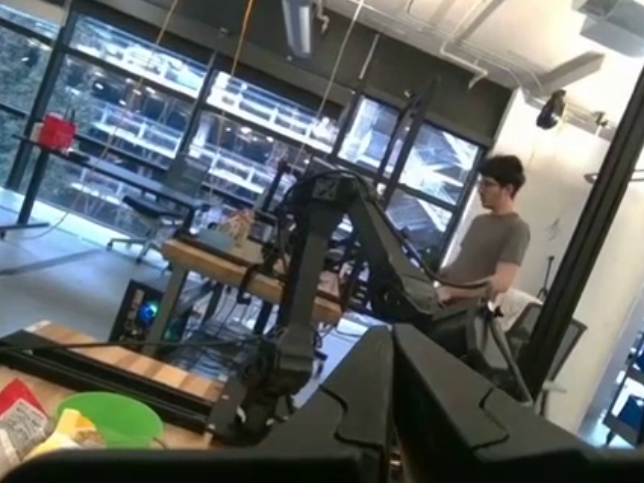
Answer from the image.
Which one is farther, camera-wise: point (303, 94) or point (643, 14)? Point (303, 94).
Let me know whether point (338, 391) is farther from the camera than 0.03 m. Reply YES or NO. YES.
Give me the range from the camera to point (325, 409). [meters] 0.07 m.
